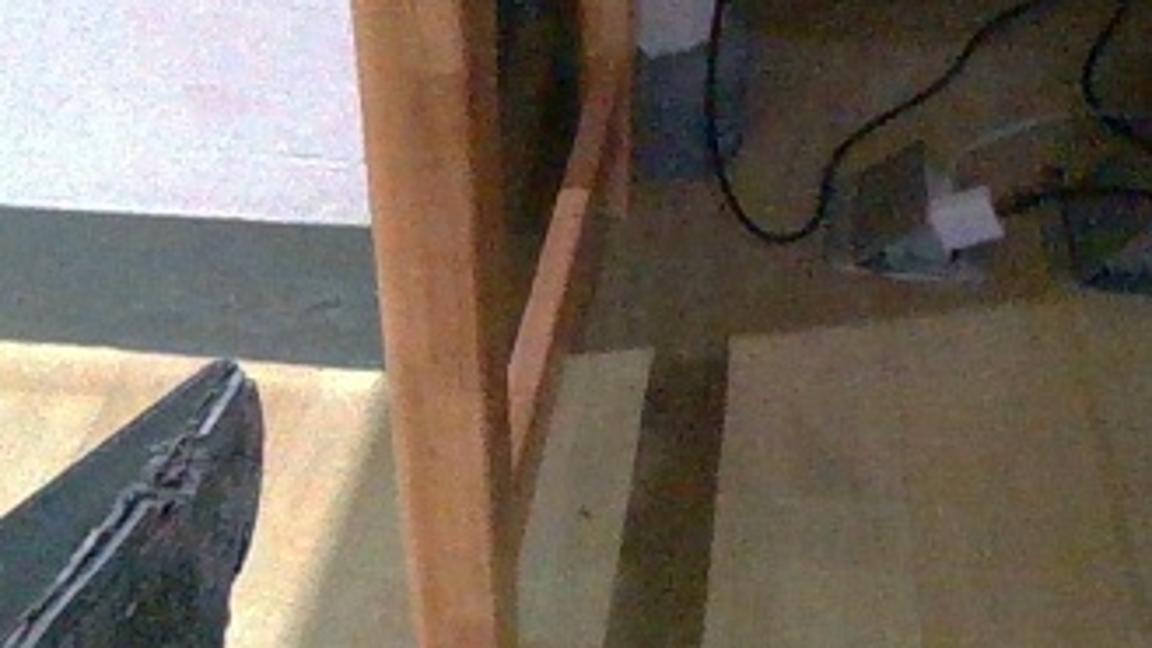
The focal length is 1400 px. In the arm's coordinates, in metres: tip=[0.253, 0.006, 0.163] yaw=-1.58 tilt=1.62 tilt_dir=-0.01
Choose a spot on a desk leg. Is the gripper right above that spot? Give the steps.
Desk leg: at (411, 43)
Where the gripper would land: below the image
Gap right in the image: about -0.090 m
Gap up in the image: about 0.312 m
Image right, in the arm's axes = (cos(yaw), sin(yaw)) = (cos(-1.58), sin(-1.58)) = (-0.009, -1.000)
Image up, in the arm's axes = (-sin(yaw), cos(yaw)) = (1.000, -0.009)
Move = gap right * image right + gap up * image up = -0.090 * (-0.009, -1.000) + 0.312 * (1.000, -0.009) = (0.313, 0.087) m
New position = tip + move = (0.253, 0.006) + (0.313, 0.087) = (0.566, 0.093) m
Length of the move = sqrt(0.313^2 + 0.087^2) = 0.325 m
Lined up (within 0.02 m)? 0.325 >= 0.02, so no
